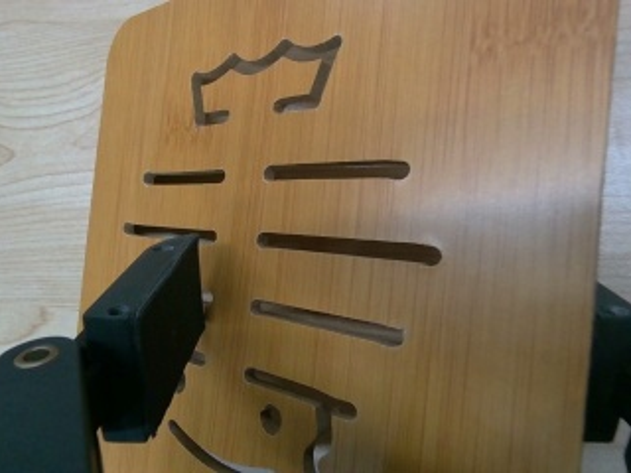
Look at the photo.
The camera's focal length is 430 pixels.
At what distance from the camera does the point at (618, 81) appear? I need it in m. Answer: 0.105 m
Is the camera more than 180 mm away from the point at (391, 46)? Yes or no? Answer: No
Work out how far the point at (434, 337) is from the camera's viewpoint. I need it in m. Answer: 0.074 m
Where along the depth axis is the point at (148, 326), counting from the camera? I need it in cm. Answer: 6.9 cm
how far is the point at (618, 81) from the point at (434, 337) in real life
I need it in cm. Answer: 8.2 cm
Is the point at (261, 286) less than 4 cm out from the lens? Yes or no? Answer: No
